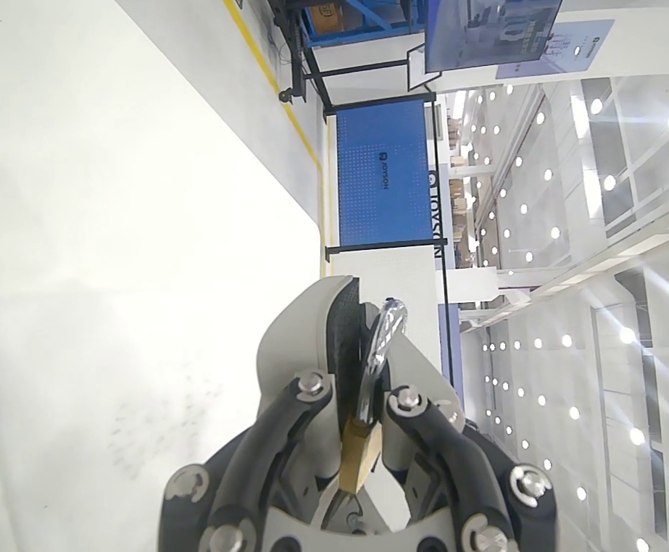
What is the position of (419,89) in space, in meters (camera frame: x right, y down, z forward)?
(0.816, -1.790, 3.420)

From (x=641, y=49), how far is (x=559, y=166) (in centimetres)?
322.3

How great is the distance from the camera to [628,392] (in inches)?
171.15

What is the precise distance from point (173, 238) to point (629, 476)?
653.8 cm

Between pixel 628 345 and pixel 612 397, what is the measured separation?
88.2 cm

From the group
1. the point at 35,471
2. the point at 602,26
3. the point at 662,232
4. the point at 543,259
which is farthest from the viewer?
the point at 543,259

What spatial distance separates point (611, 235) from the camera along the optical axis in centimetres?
461.4

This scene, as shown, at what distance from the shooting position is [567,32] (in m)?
2.482

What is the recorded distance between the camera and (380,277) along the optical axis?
3.316 metres

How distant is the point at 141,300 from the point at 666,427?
5959 mm

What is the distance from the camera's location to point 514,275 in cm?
605.7

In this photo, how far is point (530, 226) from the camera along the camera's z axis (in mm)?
6166

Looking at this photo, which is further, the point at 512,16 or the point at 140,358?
the point at 512,16

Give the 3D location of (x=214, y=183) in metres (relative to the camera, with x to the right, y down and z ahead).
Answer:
(-0.128, -0.099, 0.394)

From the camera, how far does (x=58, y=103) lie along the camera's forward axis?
8.86 inches

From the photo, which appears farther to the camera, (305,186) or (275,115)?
(305,186)

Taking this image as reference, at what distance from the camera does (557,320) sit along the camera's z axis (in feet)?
19.137

